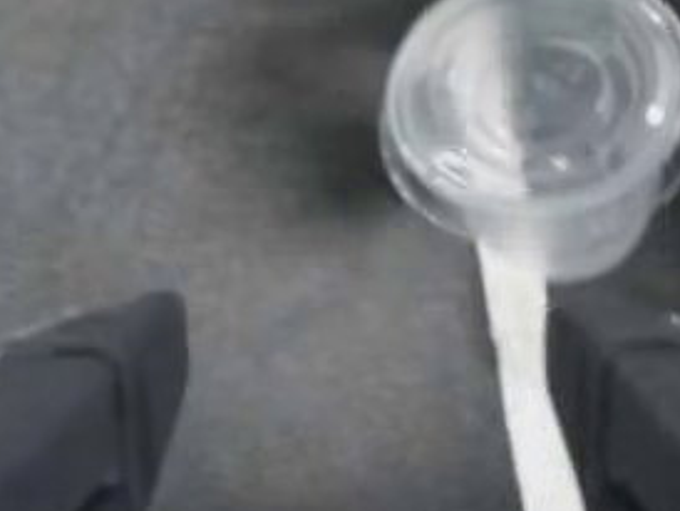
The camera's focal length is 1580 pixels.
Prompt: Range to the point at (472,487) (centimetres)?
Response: 22.5

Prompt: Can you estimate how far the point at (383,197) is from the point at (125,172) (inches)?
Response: 1.8

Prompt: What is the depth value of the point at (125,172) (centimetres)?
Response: 27.0

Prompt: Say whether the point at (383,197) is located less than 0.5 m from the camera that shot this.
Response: Yes

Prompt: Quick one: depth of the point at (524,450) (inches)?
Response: 8.9

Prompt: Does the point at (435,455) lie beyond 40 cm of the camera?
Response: No

